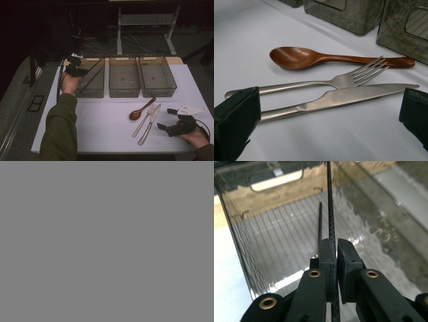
Euclidean point x=220, y=64–the knife @ x=347, y=97: 0.199 metres
Euclidean the fork @ x=333, y=82–the wooden spoon @ x=307, y=58: 0.050 metres
Euclidean point x=350, y=39–point x=344, y=7: 0.048 metres
Euclidean point x=303, y=72–point x=309, y=78: 0.014 metres
Euclidean point x=344, y=45–point x=334, y=151: 0.149 metres
the knife @ x=347, y=97 depth (from camera): 0.157 metres
the fork @ x=333, y=82 distance to camera: 0.174 metres
